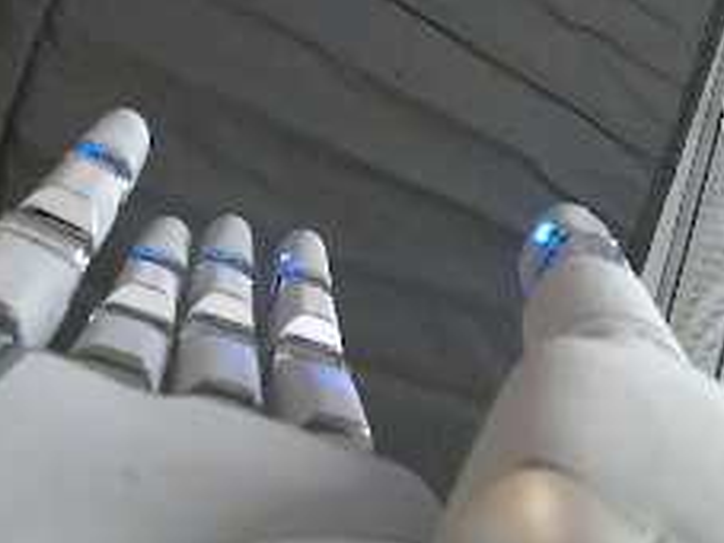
Which is farther out, the spot at pixel <677, 263> or the spot at pixel <314, 212>?
The spot at pixel <677, 263> is farther.

Depth estimate for the spot at pixel <467, 151>, please.
The spot at pixel <467, 151> sits about 829 millimetres away.

How far does the spot at pixel <122, 68> lie from the point of view of this shot?
Approximately 650 millimetres.

Can you tell how far the spot at pixel <374, 420> is from the camera?
Around 821 millimetres.

Compute the depth of the spot at pixel <534, 209> in camera coordinates.
879 millimetres.

What's the camera's distance to the spot at pixel <416, 257>?
Maybe 817 millimetres.

